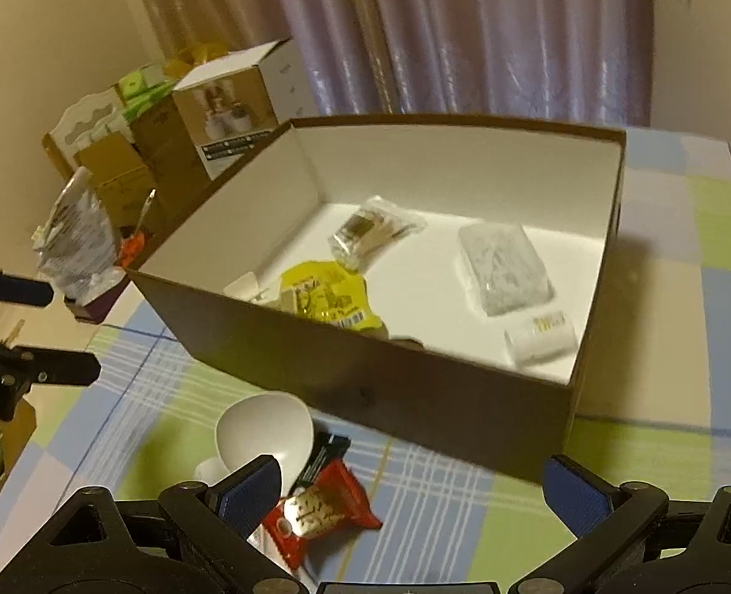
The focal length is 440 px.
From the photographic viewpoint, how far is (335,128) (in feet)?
1.45

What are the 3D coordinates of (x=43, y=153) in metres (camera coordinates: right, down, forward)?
(-1.184, -0.564, 1.308)

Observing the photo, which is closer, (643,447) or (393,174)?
(643,447)

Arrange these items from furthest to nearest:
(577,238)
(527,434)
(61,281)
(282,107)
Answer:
(61,281), (282,107), (577,238), (527,434)

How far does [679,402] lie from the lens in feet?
0.83

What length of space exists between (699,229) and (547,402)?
13.08 inches

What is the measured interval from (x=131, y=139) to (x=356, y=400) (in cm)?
109.8

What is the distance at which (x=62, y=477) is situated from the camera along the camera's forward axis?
34.9cm

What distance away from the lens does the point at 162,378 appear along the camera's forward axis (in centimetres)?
40.4

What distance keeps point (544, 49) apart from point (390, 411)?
1340 mm

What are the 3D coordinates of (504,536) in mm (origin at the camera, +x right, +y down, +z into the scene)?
(79, 138, 230)

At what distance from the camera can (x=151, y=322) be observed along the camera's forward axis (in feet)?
1.54

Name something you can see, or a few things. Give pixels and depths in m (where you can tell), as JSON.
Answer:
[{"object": "printed carton", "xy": [228, 115], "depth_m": 0.517}, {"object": "red snack packet", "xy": [319, 514], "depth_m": 0.241}, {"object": "clear plastic case", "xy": [506, 269]}, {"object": "brown box", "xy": [409, 393], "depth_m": 0.234}, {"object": "black sachet", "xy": [325, 453], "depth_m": 0.295}, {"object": "small white bottle", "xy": [542, 338], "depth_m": 0.298}]

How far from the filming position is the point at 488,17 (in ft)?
3.82

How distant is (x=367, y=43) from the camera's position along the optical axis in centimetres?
133.6

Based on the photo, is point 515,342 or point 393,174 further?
point 393,174

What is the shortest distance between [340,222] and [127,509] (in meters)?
0.43

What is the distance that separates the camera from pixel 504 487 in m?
0.25
